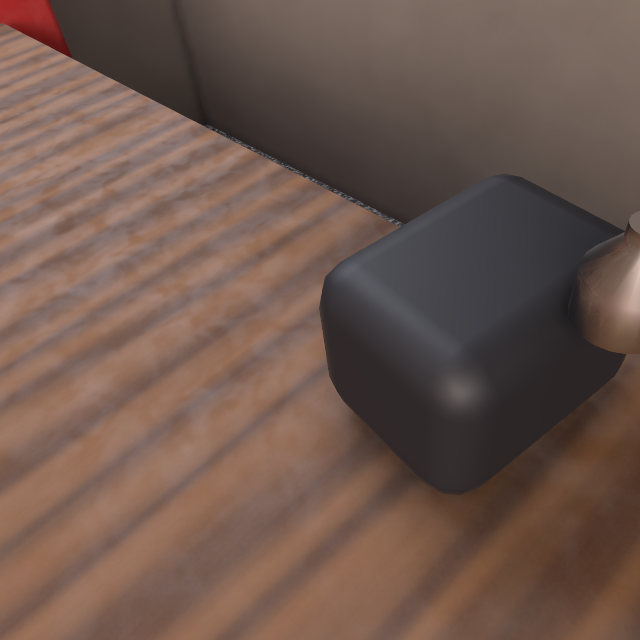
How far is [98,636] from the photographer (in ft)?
1.173

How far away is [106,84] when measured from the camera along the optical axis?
2.836 ft

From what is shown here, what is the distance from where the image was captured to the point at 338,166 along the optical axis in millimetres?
1885

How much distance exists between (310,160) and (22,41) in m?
1.073

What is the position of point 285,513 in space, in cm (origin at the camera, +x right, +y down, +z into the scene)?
(-2.2, 12.6, 39.7)

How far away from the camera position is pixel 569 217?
0.369 metres

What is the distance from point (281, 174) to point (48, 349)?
0.301m

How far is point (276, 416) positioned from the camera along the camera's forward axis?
1.476 ft

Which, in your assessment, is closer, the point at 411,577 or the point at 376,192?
the point at 411,577

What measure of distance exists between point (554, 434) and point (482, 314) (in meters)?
0.144

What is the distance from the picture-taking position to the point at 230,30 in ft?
6.195

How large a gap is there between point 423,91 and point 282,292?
110.0cm

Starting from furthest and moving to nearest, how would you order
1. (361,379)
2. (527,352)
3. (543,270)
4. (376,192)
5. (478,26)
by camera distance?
(376,192)
(478,26)
(361,379)
(543,270)
(527,352)

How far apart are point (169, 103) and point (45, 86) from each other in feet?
4.543

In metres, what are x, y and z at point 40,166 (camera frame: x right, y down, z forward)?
(-0.334, -0.183, 0.729)

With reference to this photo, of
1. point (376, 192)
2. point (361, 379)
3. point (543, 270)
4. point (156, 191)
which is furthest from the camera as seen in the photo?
point (376, 192)

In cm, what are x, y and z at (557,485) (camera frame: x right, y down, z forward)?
(15.2, 10.6, 39.1)

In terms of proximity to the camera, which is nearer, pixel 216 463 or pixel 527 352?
pixel 527 352

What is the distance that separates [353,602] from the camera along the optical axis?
14.00 inches

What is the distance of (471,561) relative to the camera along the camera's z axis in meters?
0.365

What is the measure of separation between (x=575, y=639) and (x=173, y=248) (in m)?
0.457

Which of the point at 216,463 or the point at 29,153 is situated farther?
the point at 29,153

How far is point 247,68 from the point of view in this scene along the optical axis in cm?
193.8
